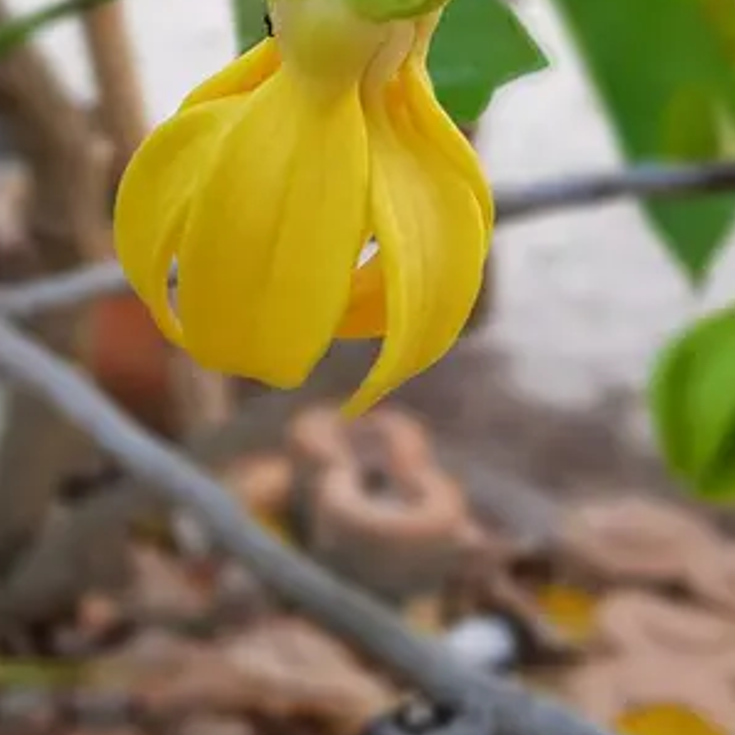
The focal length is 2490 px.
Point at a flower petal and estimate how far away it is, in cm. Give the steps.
Position in the image: (422, 230)
Edge pixels: (413, 376), (418, 60)
Span in pixels = √((418 - 413)² + (376 - 60)²) = 316 px
True span ≈ 3.1 cm
Distance from the camera = focal length × true span / span in pixels = 2490 × 3.1 / 316 = 24.4 cm
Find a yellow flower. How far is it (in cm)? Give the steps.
Position in the image: (309, 203)
Edge pixels: (245, 376), (427, 1)
Span in pixels = √((427 - 245)² + (376 - 1)²) = 417 px
True span ≈ 4.1 cm
Distance from the camera = focal length × true span / span in pixels = 2490 × 4.1 / 417 = 24.5 cm
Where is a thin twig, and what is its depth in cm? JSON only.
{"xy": [511, 213], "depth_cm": 46.9}
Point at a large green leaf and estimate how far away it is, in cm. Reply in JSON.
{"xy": [635, 33], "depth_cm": 43.8}
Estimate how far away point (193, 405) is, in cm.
69.5
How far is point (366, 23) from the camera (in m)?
0.241
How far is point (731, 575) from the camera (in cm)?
64.9
